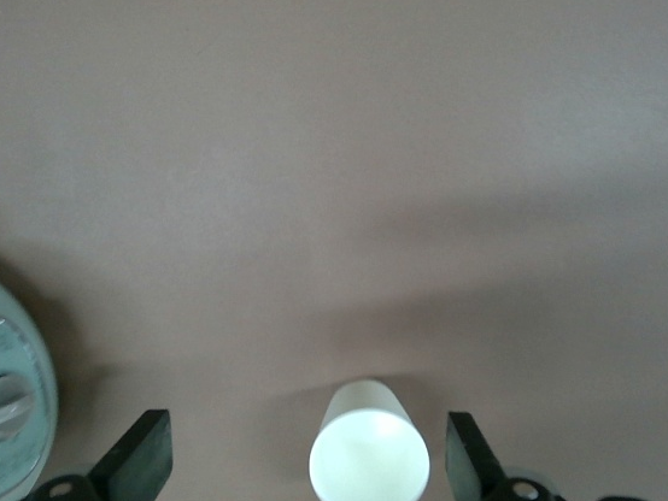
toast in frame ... No
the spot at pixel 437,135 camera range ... 35.9 cm
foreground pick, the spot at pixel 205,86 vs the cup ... The cup
